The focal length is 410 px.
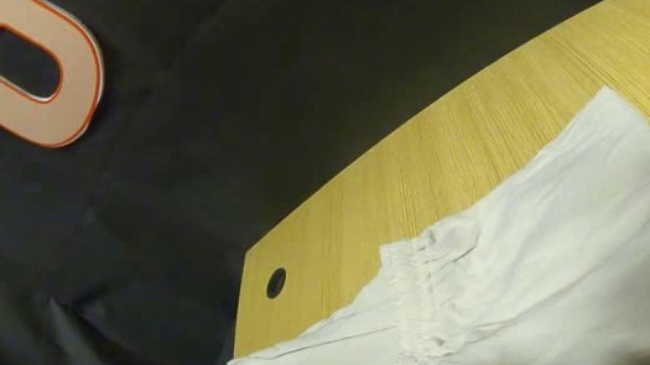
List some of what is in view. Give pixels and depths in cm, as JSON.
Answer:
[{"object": "trousers", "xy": [540, 311], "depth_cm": 19.4}, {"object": "waist", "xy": [415, 311], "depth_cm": 30.3}]

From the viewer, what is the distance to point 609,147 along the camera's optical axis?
22.2 cm

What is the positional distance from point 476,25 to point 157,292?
31.87 inches

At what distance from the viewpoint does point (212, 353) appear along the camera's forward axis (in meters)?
0.877

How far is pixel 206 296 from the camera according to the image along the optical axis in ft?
2.702

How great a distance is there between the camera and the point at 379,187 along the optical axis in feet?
1.753

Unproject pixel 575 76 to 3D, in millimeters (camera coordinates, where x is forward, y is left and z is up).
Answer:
(357, -259, 143)

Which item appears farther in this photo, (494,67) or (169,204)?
(169,204)

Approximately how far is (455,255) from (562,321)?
13.6 centimetres

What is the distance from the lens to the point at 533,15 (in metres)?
0.423

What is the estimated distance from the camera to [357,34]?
458mm

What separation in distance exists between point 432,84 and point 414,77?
0.032 metres

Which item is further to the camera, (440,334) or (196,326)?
(196,326)

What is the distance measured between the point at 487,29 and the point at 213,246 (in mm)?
652

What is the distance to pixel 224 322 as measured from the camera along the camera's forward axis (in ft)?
2.832

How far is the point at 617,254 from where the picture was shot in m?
0.174

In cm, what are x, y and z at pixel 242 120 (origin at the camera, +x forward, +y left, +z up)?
(55.8, 12.4, 9.9)

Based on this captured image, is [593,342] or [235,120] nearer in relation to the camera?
[593,342]
